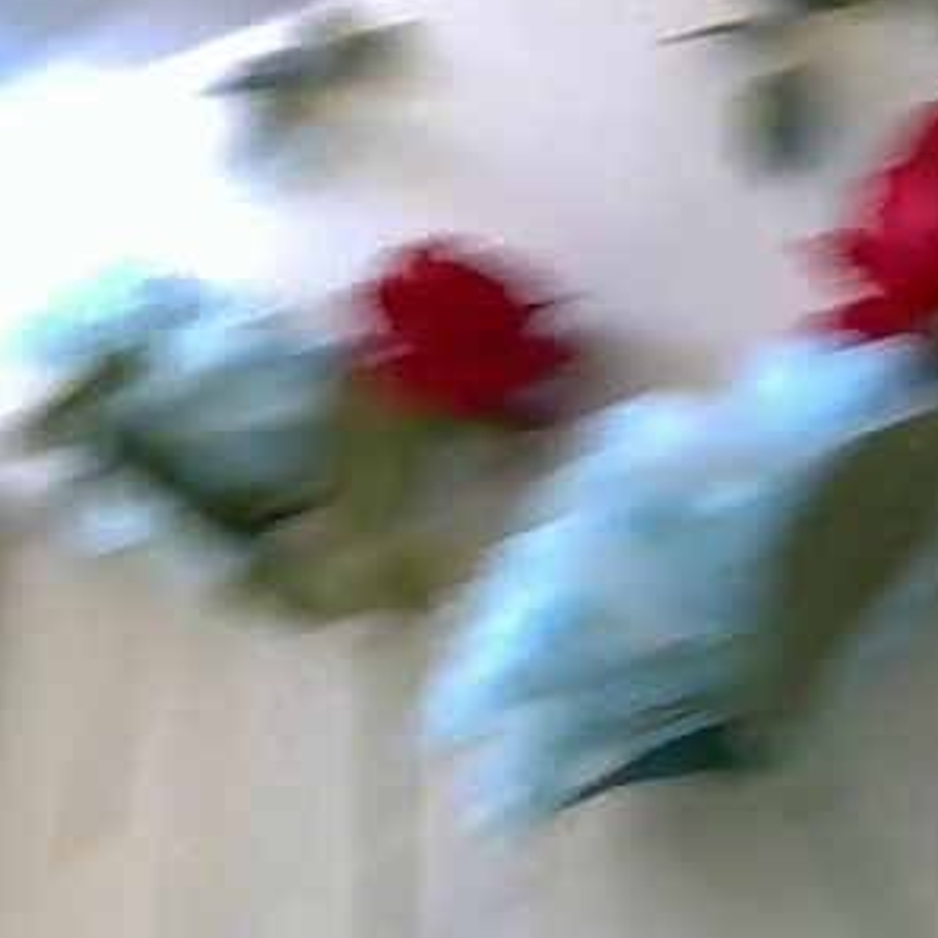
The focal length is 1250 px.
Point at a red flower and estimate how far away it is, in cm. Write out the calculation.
Pixel: (432, 327)
Opposite edges: (375, 282), (536, 389)
Size in the image = sqrt((536 - 375)^2 + (389 - 282)^2) = 193 px
Actual size: about 6.9 cm
Depth = focal length * actual size / size in the image = 1250 * 6.9 / 193 = 44.7 cm
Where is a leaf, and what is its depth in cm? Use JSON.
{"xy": [866, 518], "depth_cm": 32.0}
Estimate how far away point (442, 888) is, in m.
0.462
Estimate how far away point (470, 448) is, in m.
0.470
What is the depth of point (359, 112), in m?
0.616
